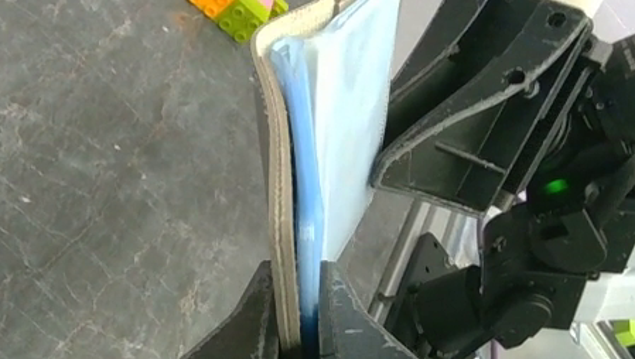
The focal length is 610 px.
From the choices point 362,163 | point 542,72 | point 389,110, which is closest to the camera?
point 362,163

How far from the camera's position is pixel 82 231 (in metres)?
0.33

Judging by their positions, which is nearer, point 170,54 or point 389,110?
point 389,110

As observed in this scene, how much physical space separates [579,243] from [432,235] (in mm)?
223

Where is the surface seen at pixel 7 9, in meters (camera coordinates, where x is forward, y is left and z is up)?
(0.354, 0.180, 0.099)

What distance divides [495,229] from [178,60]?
0.27 meters

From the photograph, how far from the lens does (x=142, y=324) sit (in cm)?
32.9

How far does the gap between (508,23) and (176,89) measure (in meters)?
0.24

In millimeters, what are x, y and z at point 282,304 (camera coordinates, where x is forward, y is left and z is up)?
(107, 6, -22)

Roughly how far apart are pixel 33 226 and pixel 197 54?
205 millimetres

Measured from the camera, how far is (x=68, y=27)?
0.38 metres

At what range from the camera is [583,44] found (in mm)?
277

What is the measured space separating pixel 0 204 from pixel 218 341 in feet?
0.82

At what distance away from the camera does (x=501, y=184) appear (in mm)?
281

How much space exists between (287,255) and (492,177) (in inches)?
7.62

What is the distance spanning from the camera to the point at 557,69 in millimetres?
273

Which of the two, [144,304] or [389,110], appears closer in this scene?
[389,110]

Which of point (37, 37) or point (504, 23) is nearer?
point (504, 23)

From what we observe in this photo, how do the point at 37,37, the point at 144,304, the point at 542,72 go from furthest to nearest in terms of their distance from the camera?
the point at 37,37
the point at 144,304
the point at 542,72

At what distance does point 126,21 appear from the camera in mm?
424

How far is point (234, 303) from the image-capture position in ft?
1.26

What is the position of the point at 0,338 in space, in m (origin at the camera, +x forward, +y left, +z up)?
(0.272, 0.144, -0.072)

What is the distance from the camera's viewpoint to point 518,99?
10.97 inches
